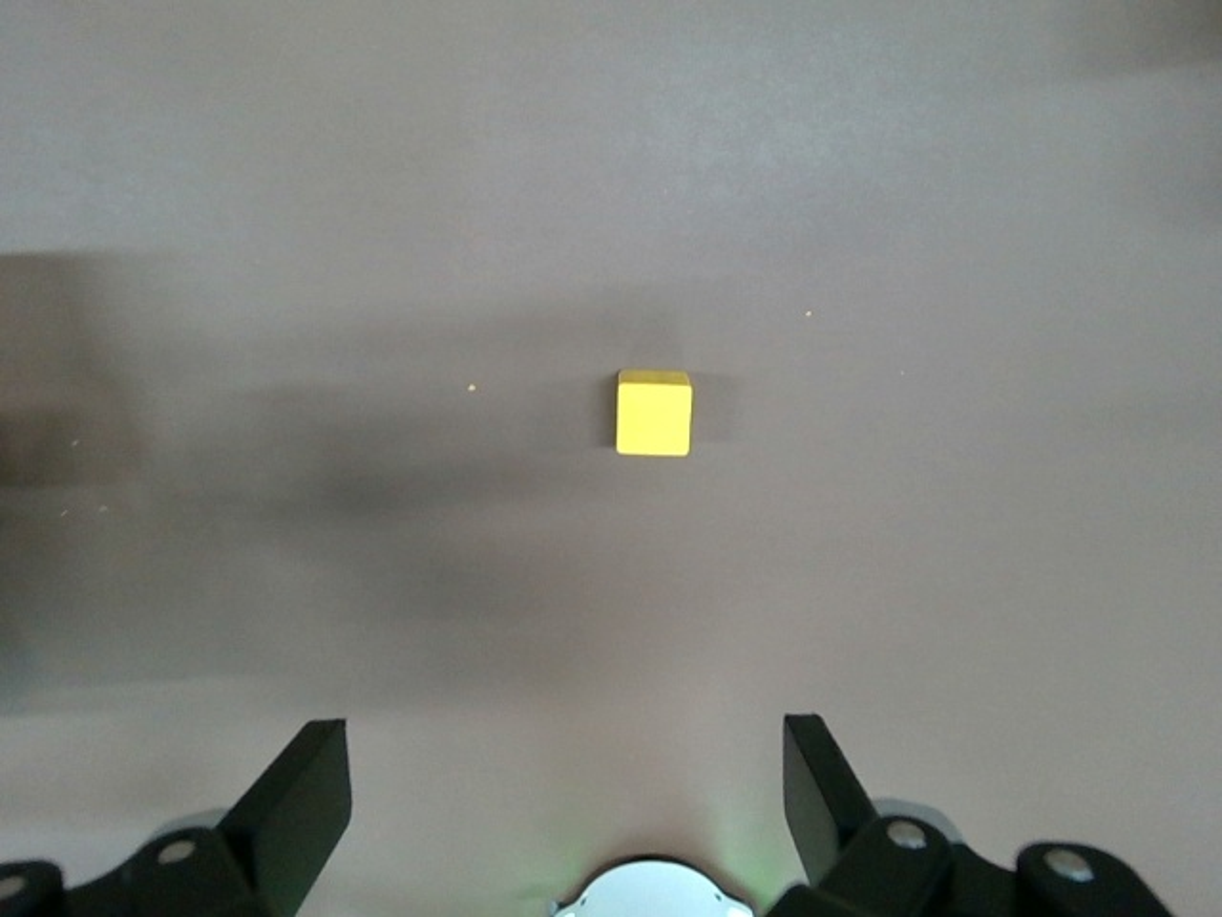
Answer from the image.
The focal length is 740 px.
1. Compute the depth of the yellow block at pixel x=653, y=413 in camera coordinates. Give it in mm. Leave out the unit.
496
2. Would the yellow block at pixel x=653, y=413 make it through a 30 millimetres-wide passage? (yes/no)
no
